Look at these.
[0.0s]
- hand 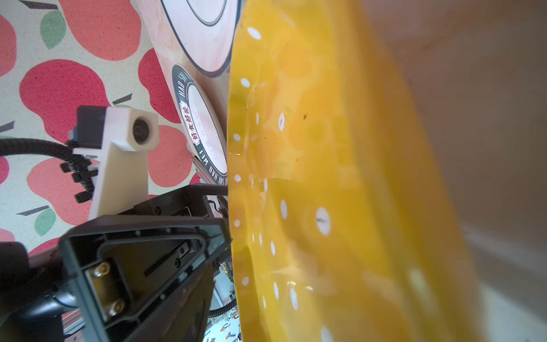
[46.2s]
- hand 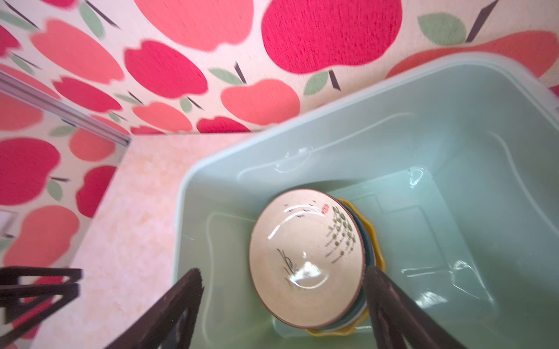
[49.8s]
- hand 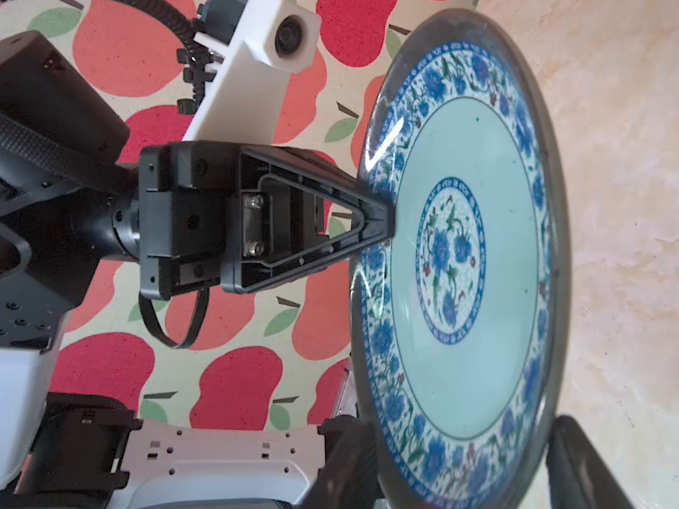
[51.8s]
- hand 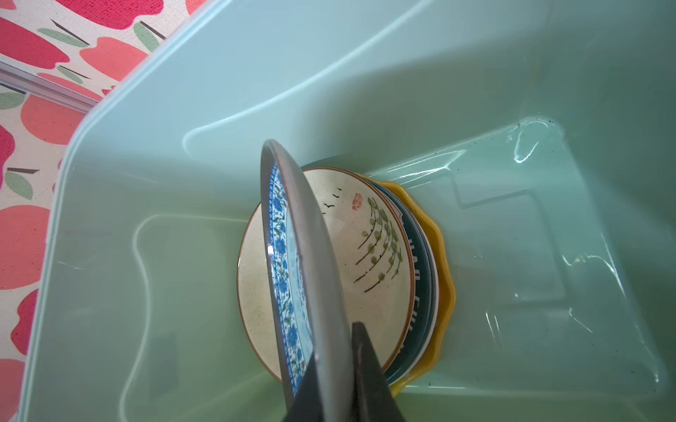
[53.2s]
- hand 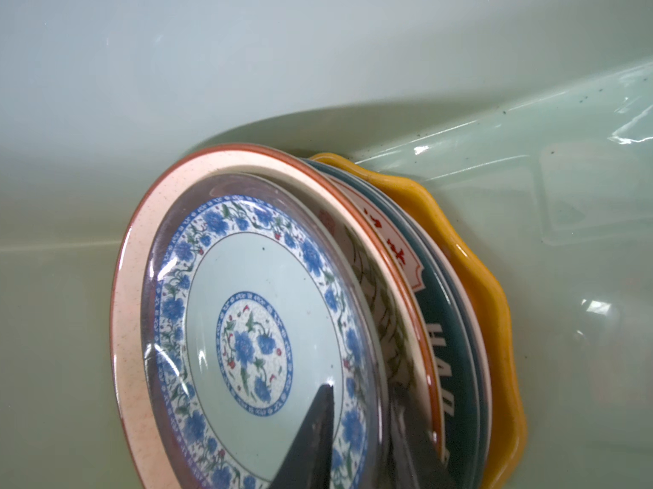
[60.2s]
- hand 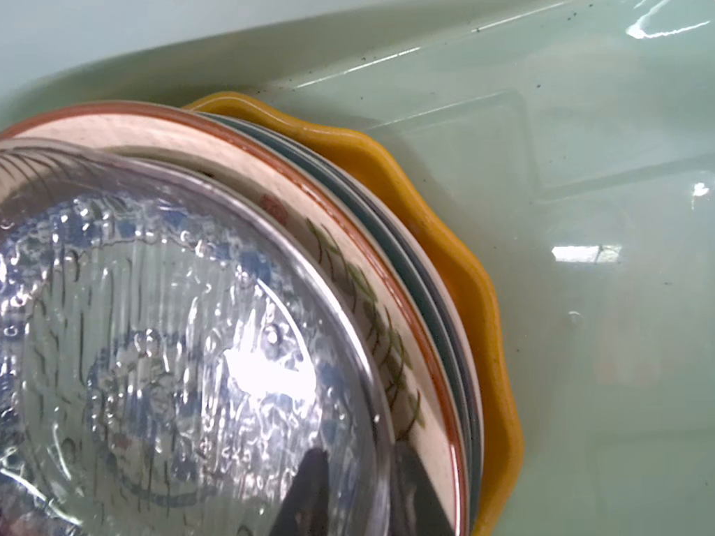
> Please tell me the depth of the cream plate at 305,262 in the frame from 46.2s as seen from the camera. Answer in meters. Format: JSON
{"answer_m": 0.303}
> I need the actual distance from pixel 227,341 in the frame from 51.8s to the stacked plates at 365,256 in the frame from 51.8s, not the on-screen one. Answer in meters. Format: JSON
{"answer_m": 0.153}
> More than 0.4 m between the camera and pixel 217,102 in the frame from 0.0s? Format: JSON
{"answer": false}
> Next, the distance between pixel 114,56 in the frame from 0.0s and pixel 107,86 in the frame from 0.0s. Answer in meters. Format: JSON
{"answer_m": 0.064}
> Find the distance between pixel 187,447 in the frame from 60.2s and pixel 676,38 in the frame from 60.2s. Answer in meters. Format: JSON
{"answer_m": 0.183}
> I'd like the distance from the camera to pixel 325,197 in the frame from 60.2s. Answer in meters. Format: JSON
{"answer_m": 0.103}
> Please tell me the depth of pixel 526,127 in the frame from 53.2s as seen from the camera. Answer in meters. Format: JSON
{"answer_m": 0.115}
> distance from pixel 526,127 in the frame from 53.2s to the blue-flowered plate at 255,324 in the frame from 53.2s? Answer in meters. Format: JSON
{"answer_m": 0.148}
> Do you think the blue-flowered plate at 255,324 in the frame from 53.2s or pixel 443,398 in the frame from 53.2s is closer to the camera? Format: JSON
{"answer": "pixel 443,398 in the frame from 53.2s"}
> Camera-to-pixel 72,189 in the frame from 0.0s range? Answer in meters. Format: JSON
{"answer_m": 0.465}
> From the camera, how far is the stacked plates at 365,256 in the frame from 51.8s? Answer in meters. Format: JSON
{"answer_m": 0.206}
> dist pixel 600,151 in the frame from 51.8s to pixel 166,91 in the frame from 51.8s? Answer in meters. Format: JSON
{"answer_m": 0.283}
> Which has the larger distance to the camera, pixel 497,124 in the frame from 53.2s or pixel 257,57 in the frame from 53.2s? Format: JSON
{"answer": "pixel 497,124 in the frame from 53.2s"}
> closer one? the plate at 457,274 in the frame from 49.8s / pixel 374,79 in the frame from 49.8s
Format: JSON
{"answer": "plate at 457,274 in the frame from 49.8s"}
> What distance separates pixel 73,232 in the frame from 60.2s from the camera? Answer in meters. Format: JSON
{"answer_m": 0.125}
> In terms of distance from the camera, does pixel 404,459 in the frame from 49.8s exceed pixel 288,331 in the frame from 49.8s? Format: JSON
{"answer": false}
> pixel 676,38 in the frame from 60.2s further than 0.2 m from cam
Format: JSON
{"answer": false}
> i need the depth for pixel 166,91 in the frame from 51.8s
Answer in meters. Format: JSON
{"answer_m": 0.137}
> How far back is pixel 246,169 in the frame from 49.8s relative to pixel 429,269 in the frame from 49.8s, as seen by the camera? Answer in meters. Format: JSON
{"answer_m": 0.055}
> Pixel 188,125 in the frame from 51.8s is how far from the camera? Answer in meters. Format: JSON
{"answer_m": 0.162}
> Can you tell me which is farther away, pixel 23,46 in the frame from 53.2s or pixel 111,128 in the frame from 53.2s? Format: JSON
{"answer": "pixel 111,128 in the frame from 53.2s"}
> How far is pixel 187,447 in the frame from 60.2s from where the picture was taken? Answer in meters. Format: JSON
{"answer_m": 0.135}
